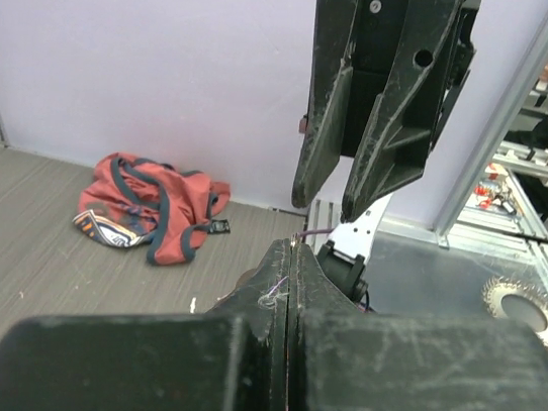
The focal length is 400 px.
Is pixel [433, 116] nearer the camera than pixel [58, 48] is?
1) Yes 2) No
1) Yes
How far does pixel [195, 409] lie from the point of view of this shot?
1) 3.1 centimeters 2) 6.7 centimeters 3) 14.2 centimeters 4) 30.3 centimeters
1) 3.1 centimeters
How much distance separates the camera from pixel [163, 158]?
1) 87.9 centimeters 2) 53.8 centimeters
1) 87.9 centimeters
